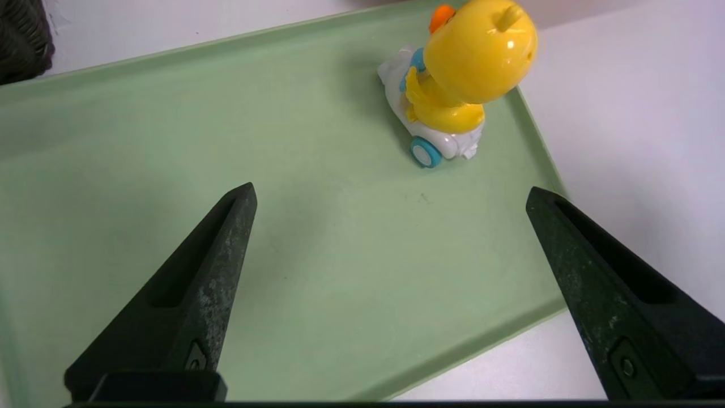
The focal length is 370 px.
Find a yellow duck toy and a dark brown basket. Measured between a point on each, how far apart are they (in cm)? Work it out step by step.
Yellow duck toy: at (469, 67), depth: about 18.3 cm
Dark brown basket: at (26, 40), depth: about 21.0 cm
Difference in the image plane: about 24.9 cm
Depth difference = 21.0 - 18.3 = 2.7 cm
Total distance = sqrt(difference in the image plane^2 + depth difference^2) = sqrt(24.9^2 + 2.7^2) = 25.0 cm
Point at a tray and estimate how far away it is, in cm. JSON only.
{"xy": [396, 273], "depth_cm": 25.8}
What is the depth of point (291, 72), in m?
0.274
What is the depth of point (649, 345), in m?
0.069
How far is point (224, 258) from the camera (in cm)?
9.2
